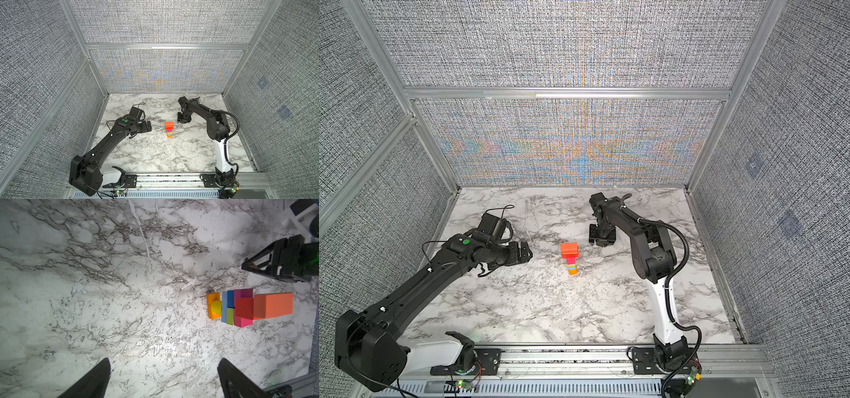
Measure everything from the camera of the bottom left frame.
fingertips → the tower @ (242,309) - 152 millimetres
